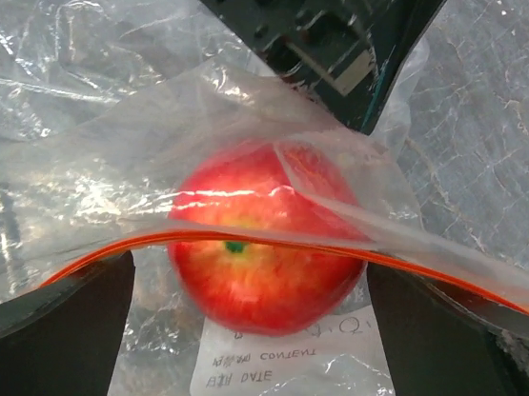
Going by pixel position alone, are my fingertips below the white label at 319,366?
no
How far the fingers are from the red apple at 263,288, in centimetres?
2.5 cm
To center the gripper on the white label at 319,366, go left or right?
right
